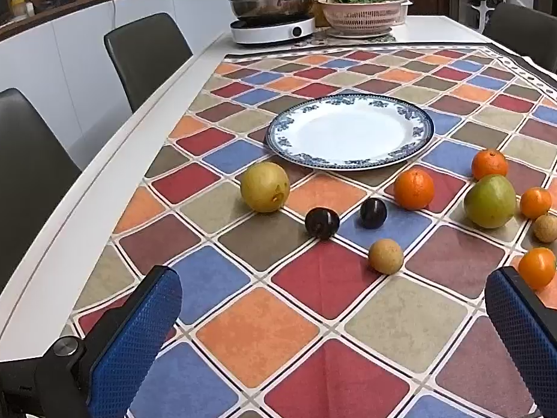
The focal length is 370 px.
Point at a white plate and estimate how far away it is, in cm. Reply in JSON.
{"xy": [345, 131], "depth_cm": 49.0}
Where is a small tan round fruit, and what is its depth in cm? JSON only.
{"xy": [385, 256], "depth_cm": 27.4}
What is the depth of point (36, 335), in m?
0.215
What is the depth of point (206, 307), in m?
0.259
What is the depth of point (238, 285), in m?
0.279
